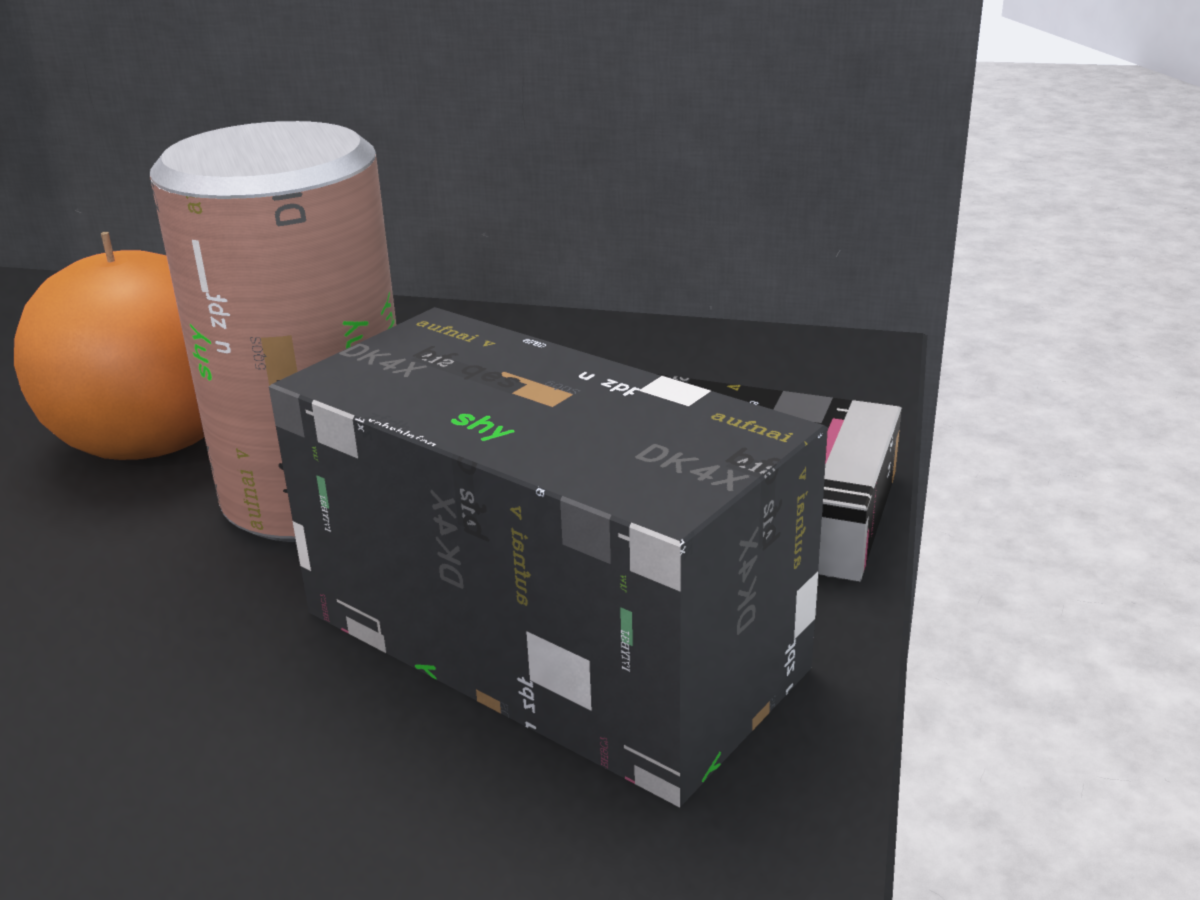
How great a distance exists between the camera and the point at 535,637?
310mm

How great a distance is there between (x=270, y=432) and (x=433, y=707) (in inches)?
4.13

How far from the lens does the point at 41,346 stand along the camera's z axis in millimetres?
420

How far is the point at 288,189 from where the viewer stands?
35.1cm

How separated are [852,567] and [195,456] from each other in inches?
9.52

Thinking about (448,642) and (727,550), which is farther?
(448,642)

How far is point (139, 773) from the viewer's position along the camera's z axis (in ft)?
1.048

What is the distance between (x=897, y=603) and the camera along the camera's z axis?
1.220 ft

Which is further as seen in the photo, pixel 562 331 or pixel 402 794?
pixel 562 331

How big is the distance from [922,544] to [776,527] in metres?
1.540

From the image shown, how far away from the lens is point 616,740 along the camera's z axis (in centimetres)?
30.7

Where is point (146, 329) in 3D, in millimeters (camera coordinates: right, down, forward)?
(-152, -40, 420)

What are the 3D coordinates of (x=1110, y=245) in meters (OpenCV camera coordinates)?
(1.124, -0.450, 2.769)

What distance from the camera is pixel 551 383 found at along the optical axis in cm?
33.3

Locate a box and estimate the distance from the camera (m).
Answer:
(560, 537), 0.289 m

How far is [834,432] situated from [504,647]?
14.3 centimetres

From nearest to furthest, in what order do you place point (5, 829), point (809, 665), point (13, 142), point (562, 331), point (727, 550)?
point (727, 550) → point (5, 829) → point (809, 665) → point (562, 331) → point (13, 142)

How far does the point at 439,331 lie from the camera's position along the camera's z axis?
36.4 cm
